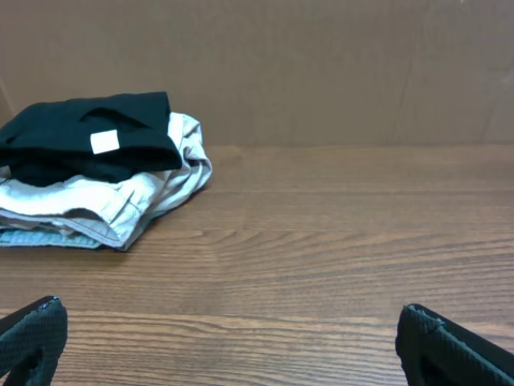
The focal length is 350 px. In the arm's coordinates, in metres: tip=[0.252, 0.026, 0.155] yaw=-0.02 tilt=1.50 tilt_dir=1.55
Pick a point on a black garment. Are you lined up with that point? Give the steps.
Black garment: pixel (39, 145)
Where the gripper would land if lowered straight down: below the picture
Gap right in the picture: about -0.190 m
Gap up in the picture: about 0.247 m
Picture right, in the arm's axes = (cos(yaw), sin(yaw)) = (cos(-0.02), sin(-0.02)) = (1.000, -0.020)
Picture up, in the arm's axes = (-sin(yaw), cos(yaw)) = (0.020, 1.000)
Move = gap right * picture right + gap up * picture up = -0.190 * (1.000, -0.020) + 0.247 * (0.020, 1.000) = (-0.185, 0.251) m
Target = tip + move = (0.252, 0.026) + (-0.185, 0.251) = (0.067, 0.277) m
Length of the move = sqrt((-0.185)^2 + 0.251^2) = 0.312 m
Lined up (within 0.02 m)? 0.312 >= 0.02, so no
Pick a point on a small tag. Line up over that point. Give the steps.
Small tag: pixel (103, 139)
Where the gripper would land if lowered straight down: below the picture
Gap right in the picture: about -0.136 m
Gap up in the picture: about 0.272 m
Picture right, in the arm's axes = (cos(yaw), sin(yaw)) = (cos(-0.02), sin(-0.02)) = (1.000, -0.020)
Picture up, in the arm's axes = (-sin(yaw), cos(yaw)) = (0.020, 1.000)
Move = gap right * picture right + gap up * picture up = -0.136 * (1.000, -0.020) + 0.272 * (0.020, 1.000) = (-0.131, 0.275) m
Target = tip + move = (0.252, 0.026) + (-0.131, 0.275) = (0.121, 0.301) m
Length of the move = sqrt((-0.131)^2 + 0.275^2) = 0.305 m
Already lined up (within 0.02 m)? 0.305 >= 0.02, so no
